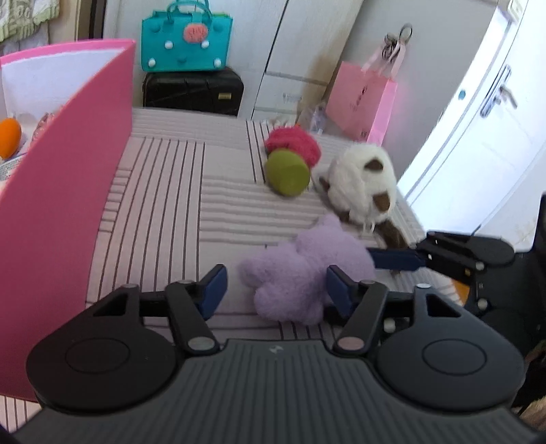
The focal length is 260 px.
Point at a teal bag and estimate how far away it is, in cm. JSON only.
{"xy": [177, 40], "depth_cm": 62.9}
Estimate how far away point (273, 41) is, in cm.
89.0
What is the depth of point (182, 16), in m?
0.581
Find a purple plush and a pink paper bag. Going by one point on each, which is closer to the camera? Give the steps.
Purple plush: at (287, 275), depth ~ 14.6 cm
Pink paper bag: at (362, 94), depth ~ 83.4 cm
Comparison: 14.6 < 83.4
Closer to the camera: purple plush
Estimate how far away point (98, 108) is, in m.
0.132
